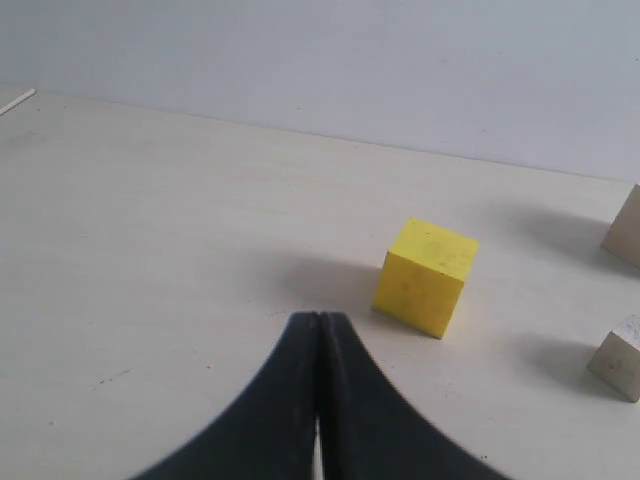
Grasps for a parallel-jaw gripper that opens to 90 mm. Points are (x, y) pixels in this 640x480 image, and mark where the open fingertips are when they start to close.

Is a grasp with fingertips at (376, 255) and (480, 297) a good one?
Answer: Yes

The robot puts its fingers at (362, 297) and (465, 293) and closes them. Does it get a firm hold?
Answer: No

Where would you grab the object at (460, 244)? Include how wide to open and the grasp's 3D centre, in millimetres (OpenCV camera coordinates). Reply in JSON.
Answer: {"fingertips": [[378, 257], [476, 296]], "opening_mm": 82, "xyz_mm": [87, 47, 398]}

